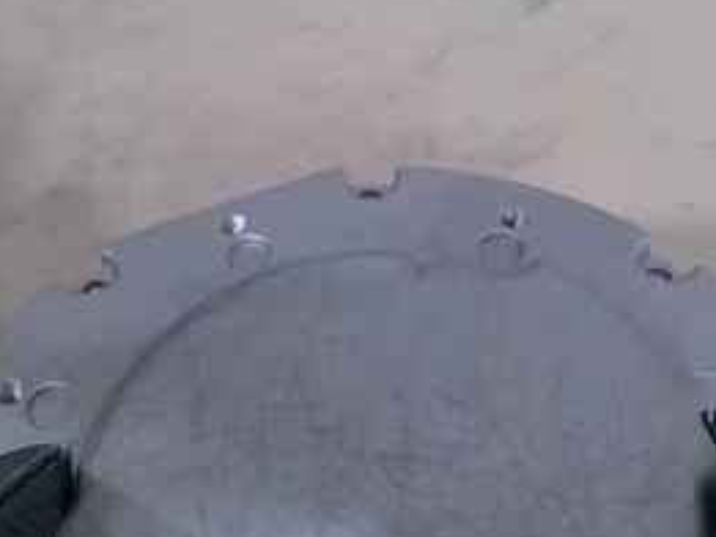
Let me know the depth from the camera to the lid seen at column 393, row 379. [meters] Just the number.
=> 0.104
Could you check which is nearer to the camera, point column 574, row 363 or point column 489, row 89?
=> point column 574, row 363
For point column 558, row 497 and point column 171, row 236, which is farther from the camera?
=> point column 171, row 236
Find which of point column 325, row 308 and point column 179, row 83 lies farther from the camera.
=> point column 179, row 83
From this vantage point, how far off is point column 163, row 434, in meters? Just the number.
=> 0.100
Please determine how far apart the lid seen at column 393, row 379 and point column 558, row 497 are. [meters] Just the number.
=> 0.019
